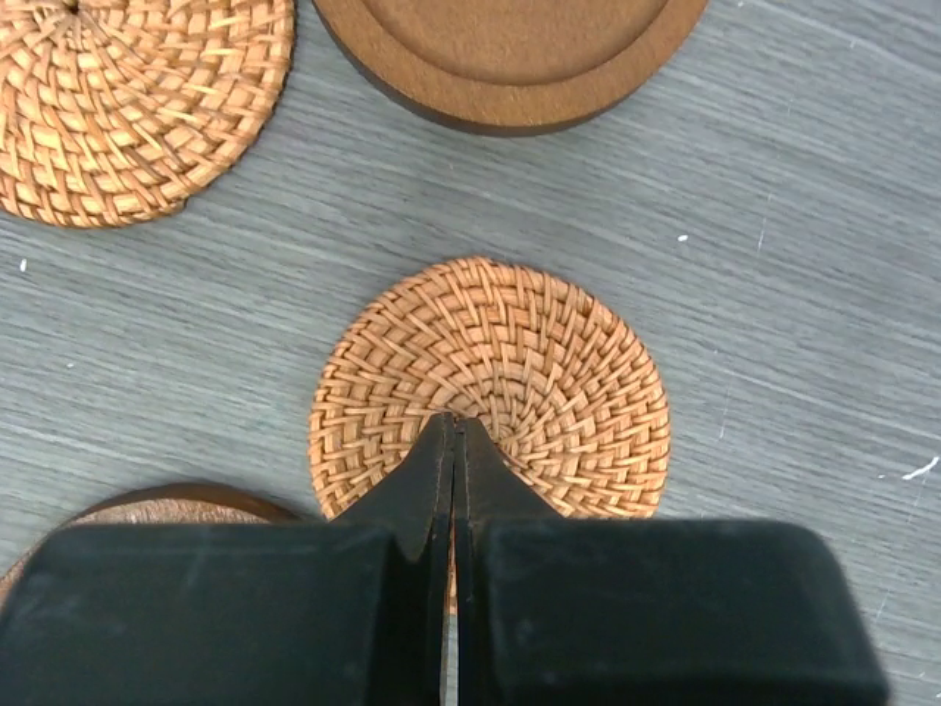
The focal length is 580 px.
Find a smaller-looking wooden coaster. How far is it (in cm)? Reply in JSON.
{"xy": [184, 503], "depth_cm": 14.7}
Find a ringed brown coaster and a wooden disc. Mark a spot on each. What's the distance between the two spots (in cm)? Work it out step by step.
Ringed brown coaster: pixel (502, 344), depth ≈ 15.2 cm
Wooden disc: pixel (485, 65), depth ≈ 14.4 cm
Difference in the image plane ≈ 7.0 cm
Depth difference = 15.2 - 14.4 = 0.8 cm
Straight-line distance = sqrt(difference in the image plane^2 + depth difference^2) = sqrt(7.0^2 + 0.8^2) = 7.0 cm
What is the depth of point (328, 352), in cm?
15.6
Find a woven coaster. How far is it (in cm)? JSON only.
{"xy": [136, 99], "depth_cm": 14.1}
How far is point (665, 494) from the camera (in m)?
0.166
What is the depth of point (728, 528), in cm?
3.4
